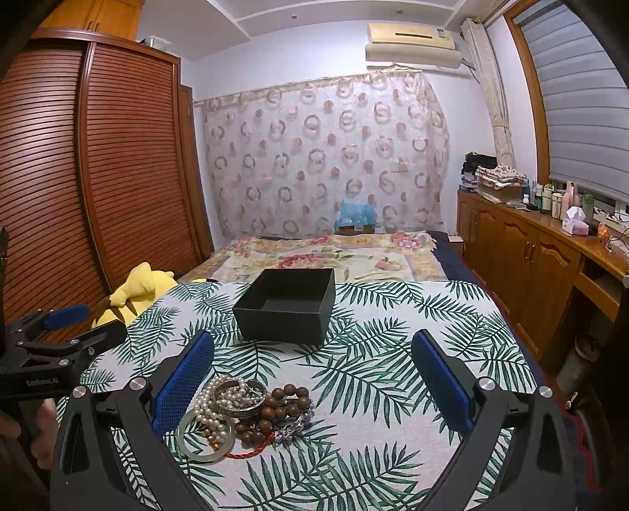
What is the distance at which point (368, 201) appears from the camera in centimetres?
213.6

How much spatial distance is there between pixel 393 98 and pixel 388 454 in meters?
2.345

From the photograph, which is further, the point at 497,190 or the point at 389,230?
the point at 389,230

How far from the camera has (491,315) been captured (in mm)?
309

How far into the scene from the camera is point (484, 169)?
4.472ft

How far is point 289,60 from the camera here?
168.3 cm

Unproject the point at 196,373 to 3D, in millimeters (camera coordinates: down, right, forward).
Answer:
(48, -52, 90)

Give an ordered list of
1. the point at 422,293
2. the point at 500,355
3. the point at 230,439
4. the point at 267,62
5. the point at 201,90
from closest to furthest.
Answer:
the point at 230,439
the point at 500,355
the point at 422,293
the point at 267,62
the point at 201,90

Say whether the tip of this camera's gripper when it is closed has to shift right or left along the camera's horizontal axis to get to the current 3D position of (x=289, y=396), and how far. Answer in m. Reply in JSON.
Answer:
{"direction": "left", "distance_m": 0.027}

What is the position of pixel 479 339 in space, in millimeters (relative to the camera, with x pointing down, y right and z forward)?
(106, 236, 272)

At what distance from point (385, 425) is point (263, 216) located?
7.503ft

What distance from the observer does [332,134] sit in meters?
1.936

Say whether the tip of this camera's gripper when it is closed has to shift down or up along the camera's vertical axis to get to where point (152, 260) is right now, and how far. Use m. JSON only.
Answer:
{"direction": "up", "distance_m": 0.061}

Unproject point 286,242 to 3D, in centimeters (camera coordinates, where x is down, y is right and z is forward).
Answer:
(-15.0, -17.6, 160.8)

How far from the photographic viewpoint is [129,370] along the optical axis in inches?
11.03

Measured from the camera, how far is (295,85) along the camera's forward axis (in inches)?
70.17

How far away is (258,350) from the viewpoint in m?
0.325

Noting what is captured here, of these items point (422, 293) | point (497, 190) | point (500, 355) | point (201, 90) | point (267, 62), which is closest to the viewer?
point (500, 355)

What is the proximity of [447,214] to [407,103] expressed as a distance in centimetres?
109.7

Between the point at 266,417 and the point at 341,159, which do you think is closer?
the point at 266,417

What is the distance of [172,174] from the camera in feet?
3.887

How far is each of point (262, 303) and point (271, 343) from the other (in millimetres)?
103

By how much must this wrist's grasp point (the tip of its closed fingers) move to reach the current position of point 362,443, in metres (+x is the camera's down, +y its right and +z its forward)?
(0.136, 0.047, 0.055)

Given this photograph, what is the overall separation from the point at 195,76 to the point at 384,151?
7.201 ft

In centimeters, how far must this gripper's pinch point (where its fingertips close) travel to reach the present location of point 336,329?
23.1

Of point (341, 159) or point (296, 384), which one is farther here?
point (341, 159)

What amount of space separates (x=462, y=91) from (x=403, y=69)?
1.988ft
